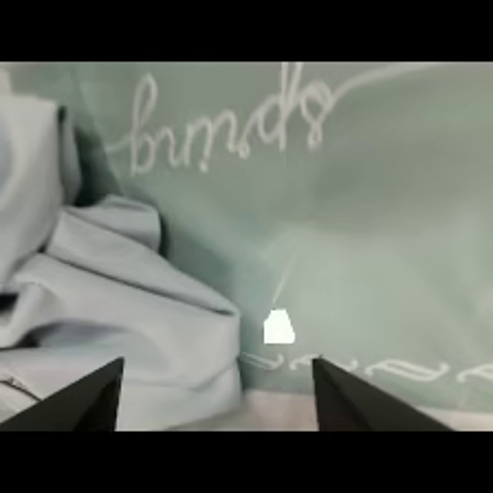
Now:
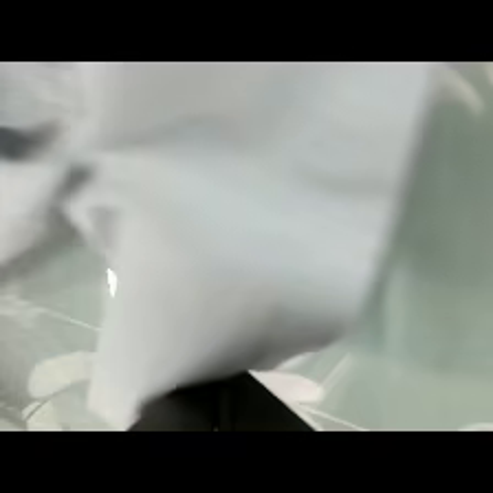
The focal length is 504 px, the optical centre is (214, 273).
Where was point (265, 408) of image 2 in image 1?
on the gripper
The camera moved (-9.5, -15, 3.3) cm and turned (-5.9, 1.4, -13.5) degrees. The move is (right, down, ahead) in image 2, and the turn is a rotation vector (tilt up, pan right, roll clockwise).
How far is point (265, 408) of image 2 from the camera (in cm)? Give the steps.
Same point in image 1: it moves with the camera, so can't triangulate
Estimated depth ≈ 14.5 cm
